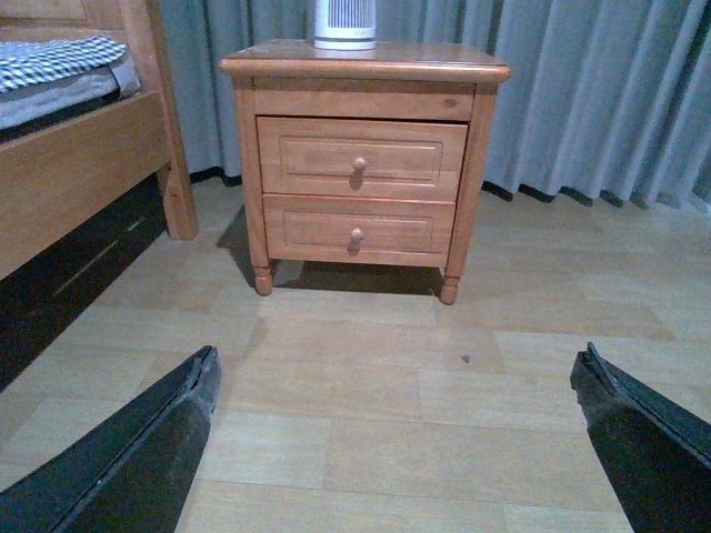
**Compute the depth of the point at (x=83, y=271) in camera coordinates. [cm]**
I'd say 103.3 cm.

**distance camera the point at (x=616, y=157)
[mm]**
1336 mm or so.

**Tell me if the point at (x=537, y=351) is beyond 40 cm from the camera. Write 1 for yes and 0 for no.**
1

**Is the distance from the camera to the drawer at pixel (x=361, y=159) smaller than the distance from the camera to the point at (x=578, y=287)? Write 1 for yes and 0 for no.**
1

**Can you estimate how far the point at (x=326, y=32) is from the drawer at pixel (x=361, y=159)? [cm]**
Roughly 25.5 cm in a straight line.

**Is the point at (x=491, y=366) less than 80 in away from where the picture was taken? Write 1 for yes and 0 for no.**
1

